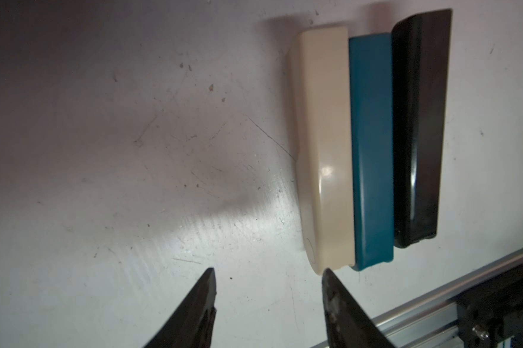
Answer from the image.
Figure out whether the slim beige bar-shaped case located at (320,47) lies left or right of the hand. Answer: Right for the slim beige bar-shaped case located at (320,47).
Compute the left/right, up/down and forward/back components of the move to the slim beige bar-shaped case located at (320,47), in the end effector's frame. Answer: The fingertips will meet the slim beige bar-shaped case located at (320,47) after a gripper-frame move of 1.1 in right, 3.7 in up and 2.0 in forward.
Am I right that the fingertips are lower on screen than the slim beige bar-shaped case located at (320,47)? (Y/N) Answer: Y.
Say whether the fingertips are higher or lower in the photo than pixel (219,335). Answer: The fingertips are higher in the photo.
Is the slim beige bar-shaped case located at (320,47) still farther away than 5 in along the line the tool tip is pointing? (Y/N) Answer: N
